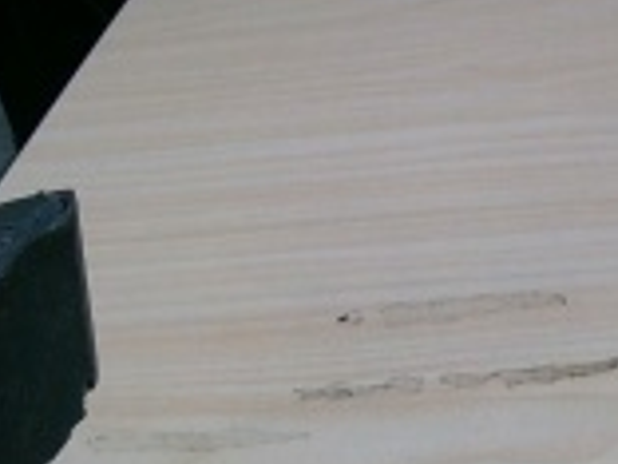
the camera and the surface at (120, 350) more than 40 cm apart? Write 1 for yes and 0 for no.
0
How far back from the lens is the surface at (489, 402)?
20 cm
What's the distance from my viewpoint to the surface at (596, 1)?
36 cm
